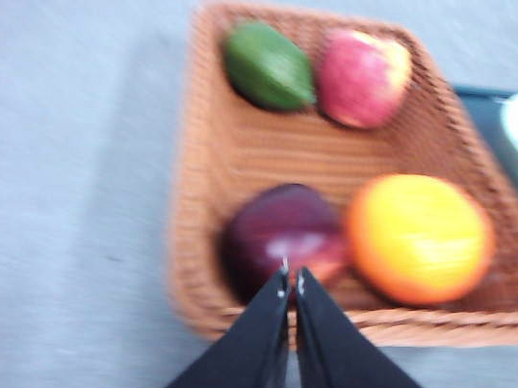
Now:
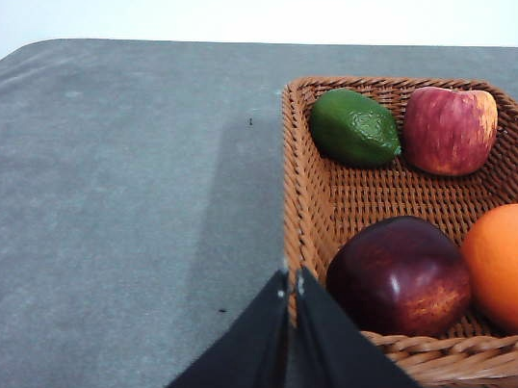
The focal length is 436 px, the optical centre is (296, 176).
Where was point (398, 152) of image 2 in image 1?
[310, 99]
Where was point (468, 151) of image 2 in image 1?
[375, 107]
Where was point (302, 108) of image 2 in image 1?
[215, 37]
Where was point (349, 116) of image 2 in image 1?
[263, 57]
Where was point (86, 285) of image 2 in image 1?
out of view
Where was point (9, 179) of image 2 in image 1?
out of view
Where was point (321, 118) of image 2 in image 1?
[234, 55]
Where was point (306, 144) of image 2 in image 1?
[214, 86]
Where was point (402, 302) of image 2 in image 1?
hidden
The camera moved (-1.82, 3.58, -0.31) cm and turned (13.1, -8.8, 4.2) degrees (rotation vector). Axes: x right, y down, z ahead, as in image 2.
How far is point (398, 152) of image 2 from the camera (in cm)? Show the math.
In image 1: (310, 99)
Lens distortion: small
Corrected for the turn = (310, 99) rotated by (-13.1, 8.8, -4.2) degrees = (375, 196)
Parallax in y = 196 − 152 = 44 px
Pixels from centre = 196 − 176 = 20 px
Depth = (focal length × move down − pixels from centre × move ahead) / parallax = (436 × 3.58 − 20 × (-0.31)) / 44 = (1560.88 − (-6.2)) / 44 = 1567.08 / 44 = 35.6 cm
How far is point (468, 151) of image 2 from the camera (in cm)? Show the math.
In image 1: (375, 107)
Lens distortion: small
Corrected for the turn = (375, 107) rotated by (-13.1, 8.8, -4.2) degrees = (444, 198)
Parallax in y = 198 − 151 = 47 px
Pixels from centre = 198 − 176 = 22 px
Depth = (focal length × move down − pixels from centre × move ahead) / parallax = (436 × 3.58 − 22 × (-0.31)) / 47 = (1560.88 − (-6.82)) / 47 = 1567.7 / 47 = 33.4 cm
